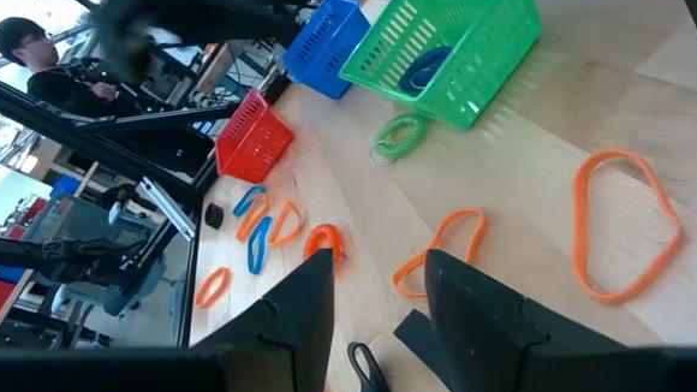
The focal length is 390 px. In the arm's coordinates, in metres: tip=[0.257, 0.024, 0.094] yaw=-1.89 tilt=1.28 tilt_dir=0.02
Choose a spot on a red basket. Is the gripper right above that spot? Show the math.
Red basket: pixel (255, 140)
Spot straight below the gripper: (567, 368)
Offset right in the picture ≈ -0.258 m
Offset up in the picture ≈ 0.355 m
Picture right, in the arm's axes = (cos(yaw), sin(yaw)) = (cos(-1.89), sin(-1.89)) = (-0.314, -0.949)
Picture up, in the arm's axes = (-sin(yaw), cos(yaw)) = (0.949, -0.314)
Move = offset right × picture right + offset up × picture up = -0.258 × (-0.314, -0.949) + 0.355 × (0.949, -0.314) = (0.418, 0.133) m
Target = tip + move = (0.257, 0.024) + (0.418, 0.133) = (0.675, 0.157) m
Length of the move = √(0.418² + 0.133²) = 0.439 m
Lined up (within 0.02 m)? 0.439 ≥ 0.02, so no
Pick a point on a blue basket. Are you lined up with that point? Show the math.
Blue basket: pixel (343, 25)
Spot straight below the gripper: (567, 368)
Offset right in the picture ≈ -0.074 m
Offset up in the picture ≈ 0.377 m
Picture right, in the arm's axes = (cos(yaw), sin(yaw)) = (cos(-1.89), sin(-1.89)) = (-0.314, -0.949)
Picture up, in the arm's axes = (-sin(yaw), cos(yaw)) = (0.949, -0.314)
Move = offset right × picture right + offset up × picture up = -0.074 × (-0.314, -0.949) + 0.377 × (0.949, -0.314) = (0.381, -0.048) m
Target = tip + move = (0.257, 0.024) + (0.381, -0.048) = (0.638, -0.024) m
Length of the move = √(0.381² + (-0.048)²) = 0.384 m
Lined up (within 0.02 m)? 0.384 ≥ 0.02, so no
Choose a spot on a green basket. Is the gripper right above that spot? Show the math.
Green basket: pixel (478, 19)
Spot straight below the gripper: (567, 368)
Offset right in the picture ≈ 0.044 m (as if seen from straight overhead; perspective puts the point's pixel left of the landing spot)
Offset up in the picture ≈ 0.181 m
Picture right, in the arm's axes = (cos(yaw), sin(yaw)) = (cos(-1.89), sin(-1.89)) = (-0.314, -0.949)
Picture up, in the arm's axes = (-sin(yaw), cos(yaw)) = (0.949, -0.314)
Move = offset right × picture right + offset up × picture up = 0.044 × (-0.314, -0.949) + 0.181 × (0.949, -0.314) = (0.158, -0.099) m
Target = tip + move = (0.257, 0.024) + (0.158, -0.099) = (0.415, -0.075) m
Length of the move = √(0.158² + (-0.099)²) = 0.186 m
Lined up (within 0.02 m)? 0.186 ≥ 0.02, so no
